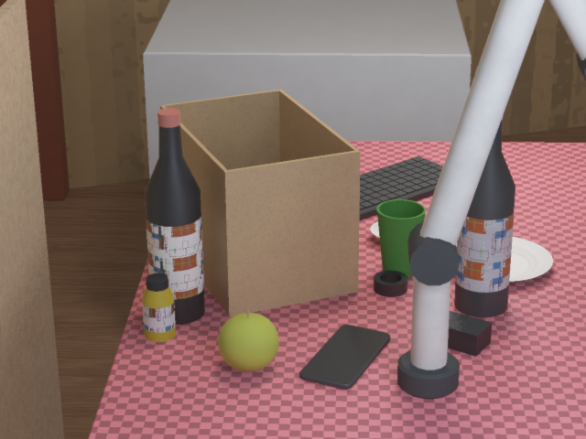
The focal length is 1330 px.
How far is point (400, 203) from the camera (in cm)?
200.0
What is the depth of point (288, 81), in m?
3.00
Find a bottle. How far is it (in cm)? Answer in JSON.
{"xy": [158, 309], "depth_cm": 179.2}
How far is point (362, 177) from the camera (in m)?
2.31
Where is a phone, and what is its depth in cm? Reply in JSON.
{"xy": [345, 357], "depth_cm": 175.6}
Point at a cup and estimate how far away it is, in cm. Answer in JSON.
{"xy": [397, 231], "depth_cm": 194.7}
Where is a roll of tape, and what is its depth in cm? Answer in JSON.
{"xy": [390, 283], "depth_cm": 192.7}
